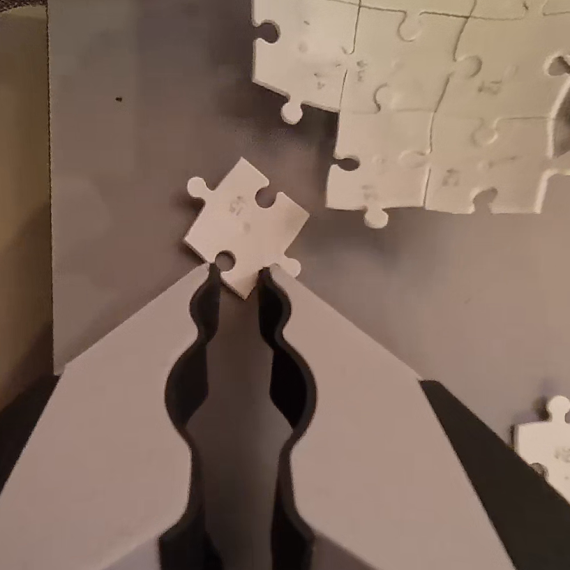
**Quick one: depth of the surface at (420, 568) (centimetres)?**
6

**How far away from the viewer does the surface at (266, 229) sit (centimetres)?**
16

**Which is nearer in depth, the surface at (370, 117) or the surface at (500, 468)?**
surface at (500, 468)

**i need the depth for the surface at (326, 365)
I need it in centimetres.**
10

